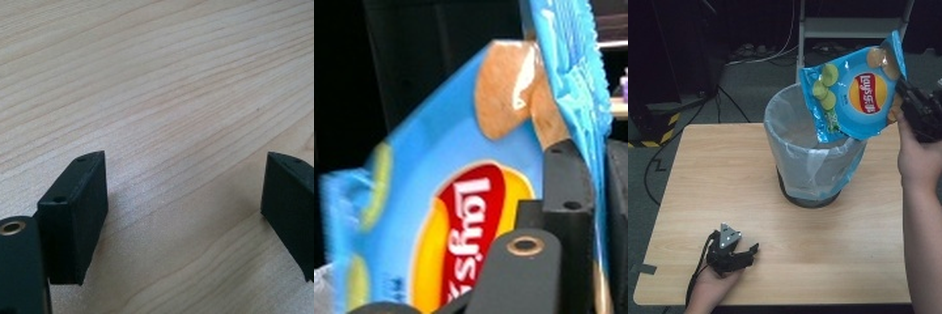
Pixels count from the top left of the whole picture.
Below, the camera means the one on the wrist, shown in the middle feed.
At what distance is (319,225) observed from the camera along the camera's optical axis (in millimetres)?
1599

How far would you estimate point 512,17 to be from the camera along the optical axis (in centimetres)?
184.4

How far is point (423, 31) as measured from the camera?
150.5cm

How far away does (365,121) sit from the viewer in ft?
5.598

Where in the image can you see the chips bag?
(461, 194)

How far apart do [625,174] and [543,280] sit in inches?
1.43

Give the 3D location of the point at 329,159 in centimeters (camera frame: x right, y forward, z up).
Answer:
(-46.5, 161.0, -1.1)

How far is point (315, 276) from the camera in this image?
1.087ft

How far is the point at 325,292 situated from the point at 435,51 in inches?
49.55

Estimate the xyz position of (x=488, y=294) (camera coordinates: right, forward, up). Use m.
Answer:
(0.003, 0.062, -0.019)

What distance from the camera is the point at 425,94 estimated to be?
1.587 metres

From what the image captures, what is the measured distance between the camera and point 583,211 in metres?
0.077

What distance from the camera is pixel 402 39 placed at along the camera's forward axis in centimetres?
154.9

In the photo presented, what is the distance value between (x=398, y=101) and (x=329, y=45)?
27.6 cm

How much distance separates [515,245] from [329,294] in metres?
0.293
